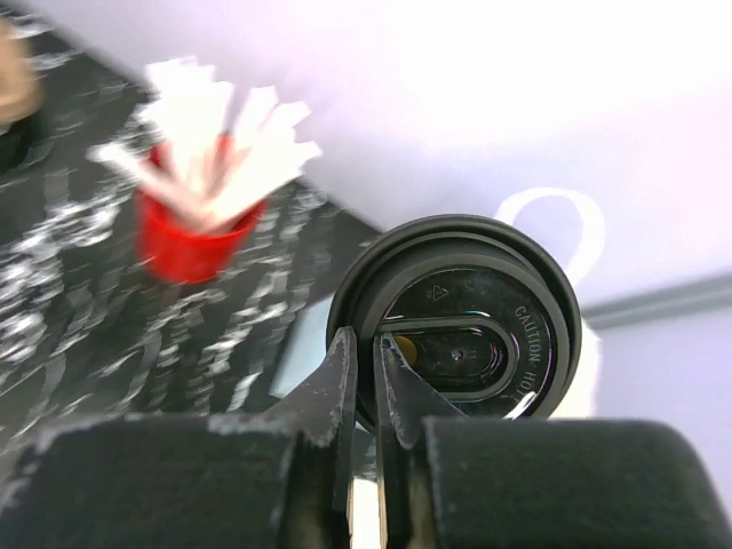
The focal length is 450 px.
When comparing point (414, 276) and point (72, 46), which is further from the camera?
point (72, 46)

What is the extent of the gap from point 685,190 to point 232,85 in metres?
0.491

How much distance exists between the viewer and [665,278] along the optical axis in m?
0.554

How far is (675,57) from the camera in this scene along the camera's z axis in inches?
13.21

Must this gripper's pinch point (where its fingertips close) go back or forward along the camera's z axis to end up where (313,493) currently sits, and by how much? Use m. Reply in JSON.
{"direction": "back", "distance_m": 0.094}

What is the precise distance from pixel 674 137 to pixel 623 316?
0.928ft

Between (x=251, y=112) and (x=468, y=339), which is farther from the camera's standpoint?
(x=251, y=112)

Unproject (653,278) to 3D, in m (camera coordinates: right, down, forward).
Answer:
(0.359, -0.001, 0.562)

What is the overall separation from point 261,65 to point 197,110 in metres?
0.123

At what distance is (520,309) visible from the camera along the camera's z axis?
148 mm

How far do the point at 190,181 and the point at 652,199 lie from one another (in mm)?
460

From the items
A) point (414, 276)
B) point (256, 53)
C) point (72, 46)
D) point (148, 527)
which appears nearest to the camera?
point (148, 527)

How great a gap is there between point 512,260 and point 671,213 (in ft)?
1.387

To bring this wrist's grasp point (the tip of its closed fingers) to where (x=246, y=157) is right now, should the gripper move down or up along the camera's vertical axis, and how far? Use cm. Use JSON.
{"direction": "up", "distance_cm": 13.0}

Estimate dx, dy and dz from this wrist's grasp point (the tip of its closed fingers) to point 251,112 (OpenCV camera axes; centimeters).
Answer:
(-10.3, -16.6, 24.3)

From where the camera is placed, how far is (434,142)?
0.489 metres

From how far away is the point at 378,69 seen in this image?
1.412ft

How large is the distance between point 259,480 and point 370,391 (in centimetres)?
10.9

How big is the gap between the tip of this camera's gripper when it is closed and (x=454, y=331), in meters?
0.030

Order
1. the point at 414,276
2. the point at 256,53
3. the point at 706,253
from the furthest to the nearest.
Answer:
the point at 706,253, the point at 256,53, the point at 414,276

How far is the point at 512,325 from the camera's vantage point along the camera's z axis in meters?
0.149

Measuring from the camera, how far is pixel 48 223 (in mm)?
470

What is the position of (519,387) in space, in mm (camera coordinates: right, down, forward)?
(51, 37, 153)

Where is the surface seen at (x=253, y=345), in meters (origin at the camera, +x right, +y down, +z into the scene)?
(-0.141, 0.080, 0.538)

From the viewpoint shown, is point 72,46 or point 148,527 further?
point 72,46

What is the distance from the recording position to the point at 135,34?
49.1cm

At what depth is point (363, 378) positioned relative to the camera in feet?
0.479
